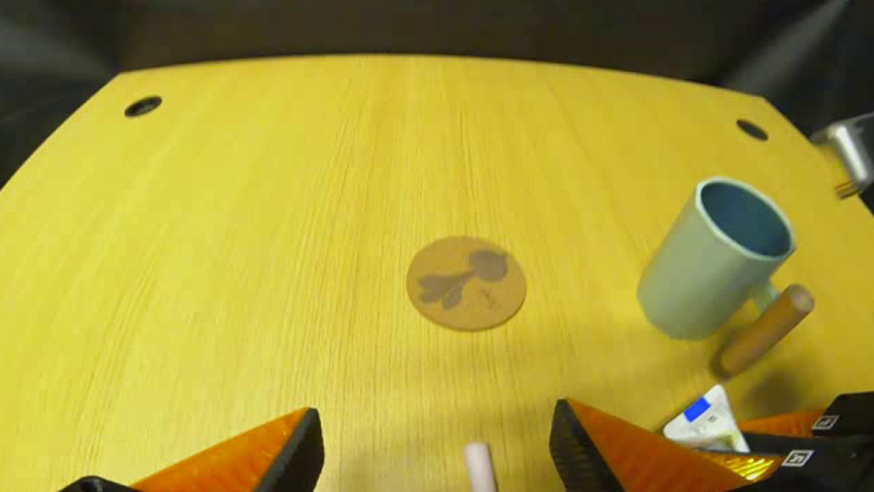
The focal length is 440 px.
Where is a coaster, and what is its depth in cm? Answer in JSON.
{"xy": [464, 276], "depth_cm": 29.1}
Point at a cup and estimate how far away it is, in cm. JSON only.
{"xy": [729, 241], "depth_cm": 20.7}
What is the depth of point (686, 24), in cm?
49.9
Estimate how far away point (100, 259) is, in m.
0.279
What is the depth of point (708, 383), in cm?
24.5
